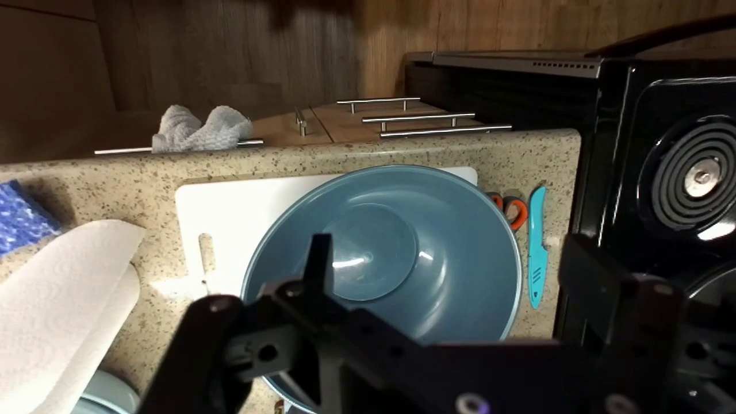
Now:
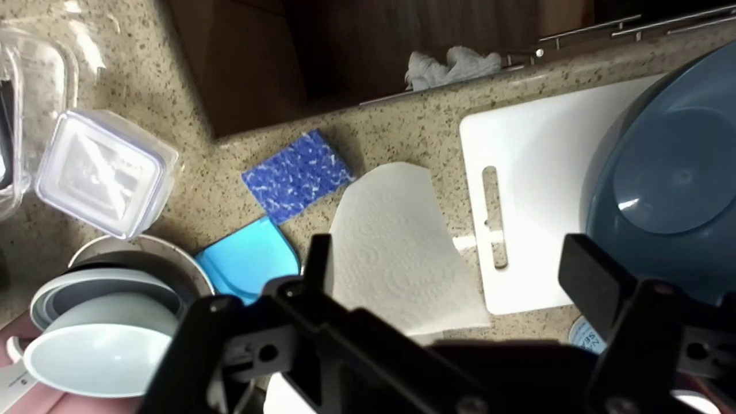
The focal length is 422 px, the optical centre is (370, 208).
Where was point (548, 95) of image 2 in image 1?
[260, 177]
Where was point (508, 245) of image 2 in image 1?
hidden
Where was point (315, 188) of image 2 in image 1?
[10, 239]
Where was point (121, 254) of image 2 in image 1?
out of view
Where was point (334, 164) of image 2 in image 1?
[32, 218]
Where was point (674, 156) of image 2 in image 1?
[361, 239]
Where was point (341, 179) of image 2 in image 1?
[42, 232]
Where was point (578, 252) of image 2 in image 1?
on the gripper
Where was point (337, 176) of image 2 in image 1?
[37, 229]
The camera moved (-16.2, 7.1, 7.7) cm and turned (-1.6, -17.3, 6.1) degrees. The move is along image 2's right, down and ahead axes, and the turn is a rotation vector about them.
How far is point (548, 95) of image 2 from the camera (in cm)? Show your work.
Same point in image 1: (260, 177)
Lens distortion: small
Without the rotation = (260, 177) rotated by (1.6, 17.3, -6.1) degrees = (386, 171)
Shift in x = 386 - 548 = -162 px
Pixels from centre = 386 - 370 = 16 px
Depth = (focal length · move right - pixels from centre · move ahead) / shift = (422 · (-16.2) - 16 · 7.7) / (-162) = (-6836.4 - 123.2) / (-162) = -6959.6 / (-162) = 43.0 cm
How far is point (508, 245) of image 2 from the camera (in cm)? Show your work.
Same point in image 1: hidden, so can't triangulate
Depth ≈ 48.3 cm
